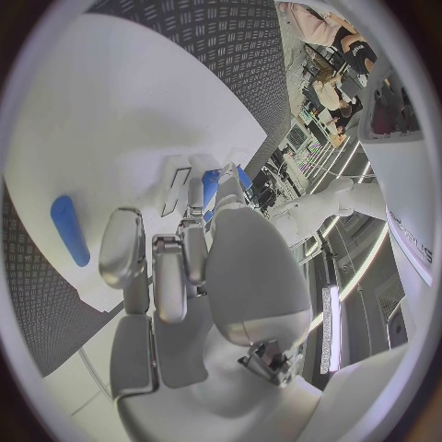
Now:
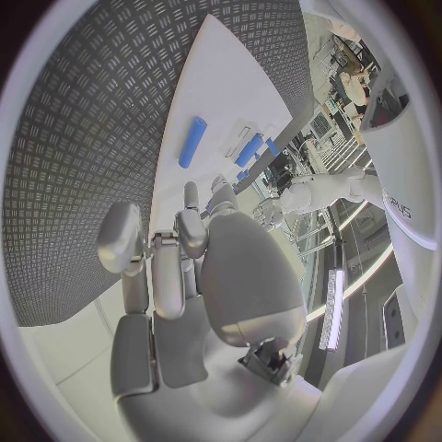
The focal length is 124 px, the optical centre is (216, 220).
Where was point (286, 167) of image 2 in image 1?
[267, 184]
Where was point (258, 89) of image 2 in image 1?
[191, 97]
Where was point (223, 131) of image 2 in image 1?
[140, 187]
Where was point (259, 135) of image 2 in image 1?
[212, 173]
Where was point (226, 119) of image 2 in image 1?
[137, 168]
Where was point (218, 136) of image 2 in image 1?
[135, 197]
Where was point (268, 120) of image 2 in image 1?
[230, 144]
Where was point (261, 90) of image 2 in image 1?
[201, 98]
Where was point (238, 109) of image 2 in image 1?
[156, 143]
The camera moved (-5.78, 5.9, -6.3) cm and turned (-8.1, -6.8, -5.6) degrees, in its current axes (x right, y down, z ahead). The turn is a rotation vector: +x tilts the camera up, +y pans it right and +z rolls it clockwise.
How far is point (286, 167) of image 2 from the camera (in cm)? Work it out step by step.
In image 1: (267, 184)
Lens distortion: too large to triangulate
Depth by eye ≈ 153.6 cm
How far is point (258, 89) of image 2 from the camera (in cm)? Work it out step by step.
In image 1: (191, 97)
Lens distortion: too large to triangulate
Depth by eye ≈ 12.4 cm
